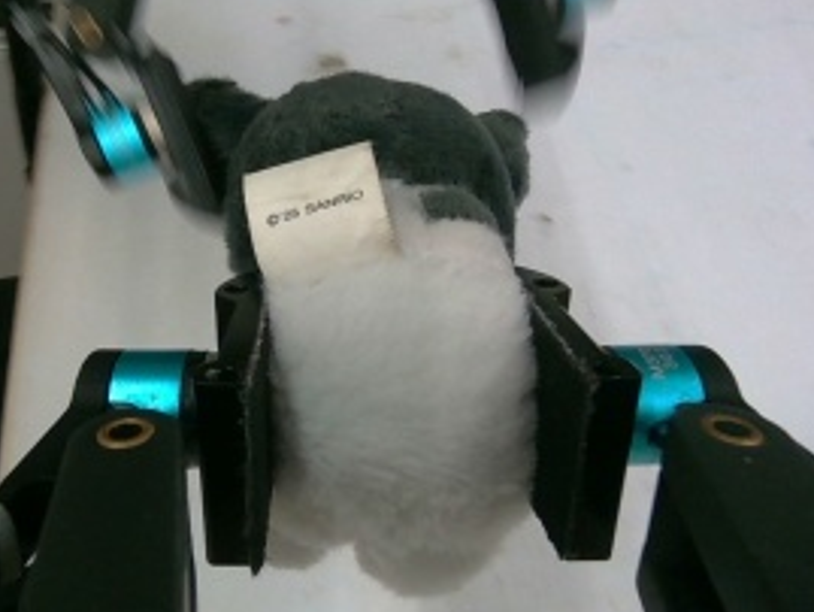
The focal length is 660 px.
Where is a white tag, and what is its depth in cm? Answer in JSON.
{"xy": [316, 198], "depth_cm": 9.5}
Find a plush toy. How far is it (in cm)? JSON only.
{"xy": [403, 371], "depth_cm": 8.7}
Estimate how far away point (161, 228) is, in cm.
33.6
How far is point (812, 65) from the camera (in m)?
0.38
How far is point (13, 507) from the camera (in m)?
0.07
